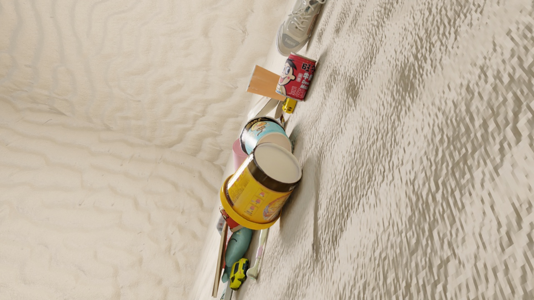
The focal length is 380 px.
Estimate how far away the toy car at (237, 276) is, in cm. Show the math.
Edges: (242, 258), (236, 290)
True size ≈ 7.5 cm
Size in pixels = √((242 − 236)² + (290 − 258)²) = 33 px
Depth = focal length × true size ÷ size in pixels = 380 × 7.5 ÷ 33 = 86.4 cm
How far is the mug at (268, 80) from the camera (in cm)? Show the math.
Edges: (248, 85), (286, 97)
True size ≈ 11.0 cm
Size in pixels = √((286 − 248)² + (97 − 85)²) = 40 px
Depth = focal length × true size ÷ size in pixels = 380 × 11.0 ÷ 40 = 104.5 cm
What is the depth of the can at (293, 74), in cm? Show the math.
Edges: (304, 56), (288, 98)
True size ≈ 9.8 cm
Size in pixels = √((304 − 288)² + (98 − 56)²) = 45 px
Depth = focal length × true size ÷ size in pixels = 380 × 9.8 ÷ 45 = 82.8 cm
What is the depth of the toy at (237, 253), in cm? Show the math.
Edges: (249, 229), (222, 282)
True size ≈ 14.4 cm
Size in pixels = √((249 − 222)² + (282 − 229)²) = 59 px
Depth = focal length × true size ÷ size in pixels = 380 × 14.4 ÷ 59 = 92.7 cm
